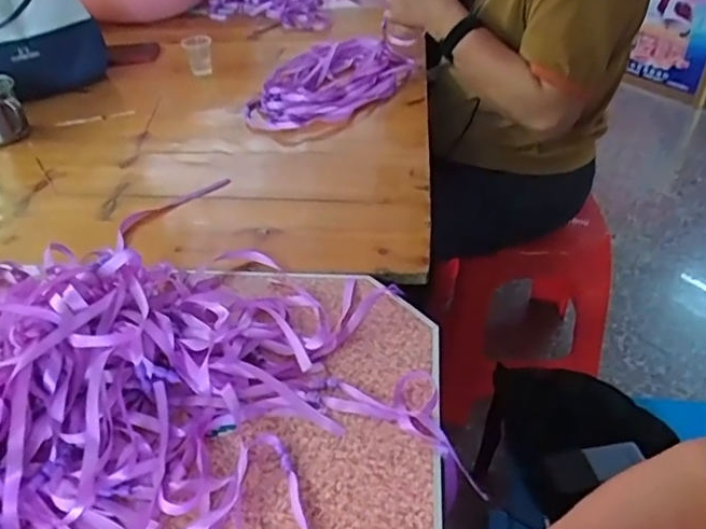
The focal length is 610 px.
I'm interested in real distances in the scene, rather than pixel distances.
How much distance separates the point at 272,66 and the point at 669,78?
154.5 centimetres

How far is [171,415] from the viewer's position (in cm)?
49.4

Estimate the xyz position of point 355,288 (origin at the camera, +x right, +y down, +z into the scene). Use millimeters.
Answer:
(2, 24, 603)

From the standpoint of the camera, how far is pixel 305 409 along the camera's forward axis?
49.3cm

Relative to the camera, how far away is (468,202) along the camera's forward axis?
3.379 ft

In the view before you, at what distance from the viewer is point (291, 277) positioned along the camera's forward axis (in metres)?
0.622

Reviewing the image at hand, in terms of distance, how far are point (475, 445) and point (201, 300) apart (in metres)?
0.908

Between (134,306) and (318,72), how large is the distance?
2.117ft

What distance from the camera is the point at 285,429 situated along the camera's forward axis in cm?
48.4

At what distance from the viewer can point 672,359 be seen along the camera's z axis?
54.85 inches

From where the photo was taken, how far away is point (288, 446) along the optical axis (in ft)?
1.542

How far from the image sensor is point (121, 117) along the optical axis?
933 millimetres

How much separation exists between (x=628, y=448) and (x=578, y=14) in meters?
0.561

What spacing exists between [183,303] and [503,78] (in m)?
0.573

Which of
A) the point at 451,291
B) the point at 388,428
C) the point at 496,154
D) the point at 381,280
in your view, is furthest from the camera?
the point at 451,291

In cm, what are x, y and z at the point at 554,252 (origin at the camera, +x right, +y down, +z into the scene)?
(34.7, -2.0, 106.7)

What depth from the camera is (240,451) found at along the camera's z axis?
0.457 metres

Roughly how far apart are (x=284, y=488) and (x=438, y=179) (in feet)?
2.360

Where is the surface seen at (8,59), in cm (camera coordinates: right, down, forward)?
(-55.4, -32.9, 95.4)

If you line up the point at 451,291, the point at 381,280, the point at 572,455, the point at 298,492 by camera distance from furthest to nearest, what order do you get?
the point at 451,291 → the point at 572,455 → the point at 381,280 → the point at 298,492

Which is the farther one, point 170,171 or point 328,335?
point 170,171

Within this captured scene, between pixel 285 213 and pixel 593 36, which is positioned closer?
pixel 285 213
